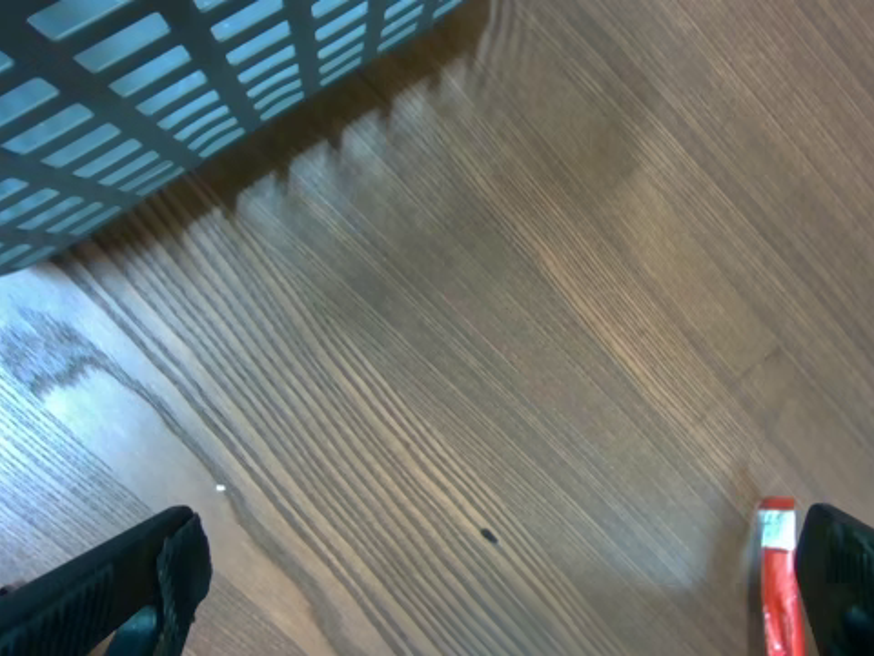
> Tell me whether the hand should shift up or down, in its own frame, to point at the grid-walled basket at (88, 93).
Up.
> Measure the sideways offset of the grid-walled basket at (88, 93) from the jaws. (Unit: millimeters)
Left 127mm.
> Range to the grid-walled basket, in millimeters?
180mm.
